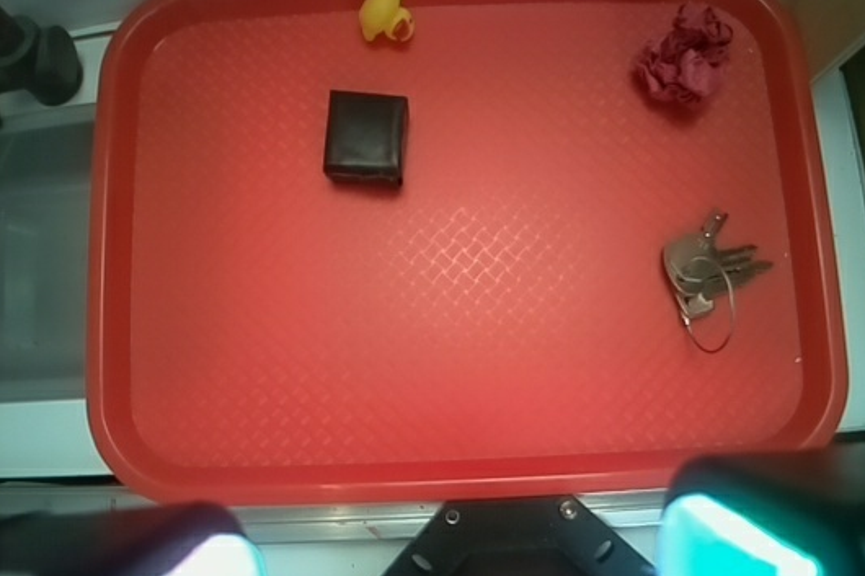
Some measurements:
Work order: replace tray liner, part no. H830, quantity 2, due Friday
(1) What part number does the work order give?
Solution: H830
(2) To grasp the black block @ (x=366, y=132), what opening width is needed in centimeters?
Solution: 4.1 cm
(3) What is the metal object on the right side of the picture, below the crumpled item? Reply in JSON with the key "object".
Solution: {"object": "bunch of keys"}
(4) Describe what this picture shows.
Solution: A red tray seen from above holds a small yellow toy, a black box, a crumpled pinkish-red piece of material and some keys on a ring, with parts of a gripper at the bottom edge.
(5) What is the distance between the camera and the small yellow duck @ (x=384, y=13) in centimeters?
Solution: 29.6 cm
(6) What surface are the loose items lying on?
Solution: a red plastic tray
